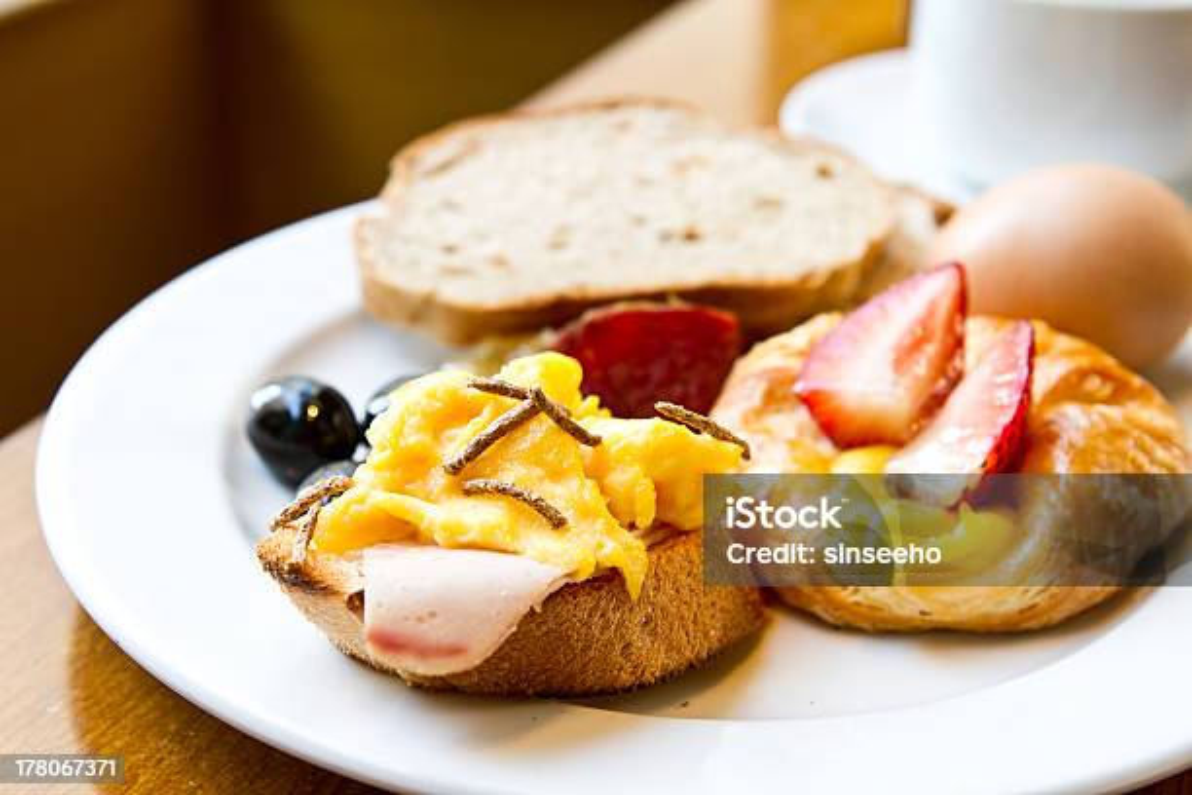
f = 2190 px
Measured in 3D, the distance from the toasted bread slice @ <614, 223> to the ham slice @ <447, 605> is eighteen centimetres.
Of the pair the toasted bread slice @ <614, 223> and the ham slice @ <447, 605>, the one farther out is the toasted bread slice.
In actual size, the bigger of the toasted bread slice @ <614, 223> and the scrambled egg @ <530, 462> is the toasted bread slice.
